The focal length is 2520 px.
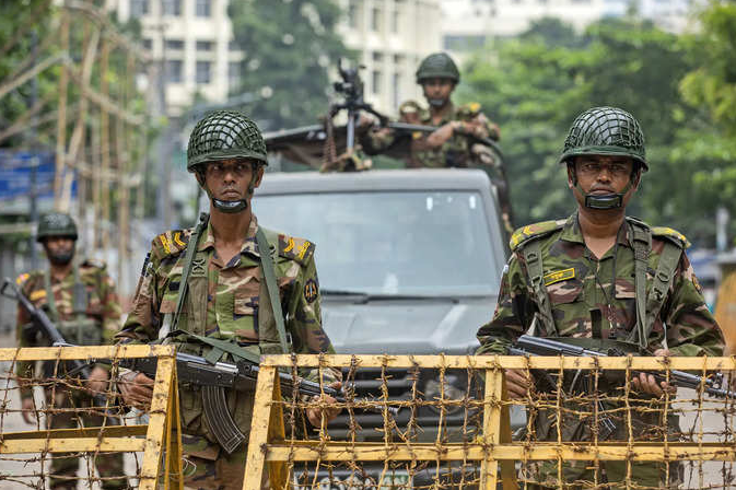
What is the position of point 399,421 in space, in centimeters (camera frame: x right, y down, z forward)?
(15, 85, 1209)

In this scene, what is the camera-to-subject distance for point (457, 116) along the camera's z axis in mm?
17891

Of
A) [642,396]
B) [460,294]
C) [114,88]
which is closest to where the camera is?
[642,396]

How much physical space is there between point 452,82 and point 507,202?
196 cm

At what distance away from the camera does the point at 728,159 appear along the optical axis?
4897cm

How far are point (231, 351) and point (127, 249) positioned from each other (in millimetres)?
42902

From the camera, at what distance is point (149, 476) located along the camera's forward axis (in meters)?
7.04

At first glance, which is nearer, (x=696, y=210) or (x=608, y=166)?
(x=608, y=166)

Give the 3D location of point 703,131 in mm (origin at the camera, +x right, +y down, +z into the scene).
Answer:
(7760, -2616, 58282)

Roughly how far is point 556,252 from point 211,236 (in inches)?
53.2

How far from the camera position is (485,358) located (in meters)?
7.42

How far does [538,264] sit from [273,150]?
831cm

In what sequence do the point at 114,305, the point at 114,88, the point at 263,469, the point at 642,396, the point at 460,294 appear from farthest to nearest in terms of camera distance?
the point at 114,88
the point at 114,305
the point at 460,294
the point at 642,396
the point at 263,469

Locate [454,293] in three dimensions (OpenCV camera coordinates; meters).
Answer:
(0.46, 0.26, 13.50)

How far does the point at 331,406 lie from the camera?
24.4ft

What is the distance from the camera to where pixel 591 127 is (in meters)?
8.88

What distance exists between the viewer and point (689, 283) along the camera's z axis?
8.91 metres

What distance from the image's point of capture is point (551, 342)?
843 cm

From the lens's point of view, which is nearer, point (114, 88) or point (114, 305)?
point (114, 305)

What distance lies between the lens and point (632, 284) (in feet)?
29.0

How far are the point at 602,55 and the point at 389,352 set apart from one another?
2234 inches

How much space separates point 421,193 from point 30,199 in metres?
27.7

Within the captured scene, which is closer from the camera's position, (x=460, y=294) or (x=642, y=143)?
(x=642, y=143)
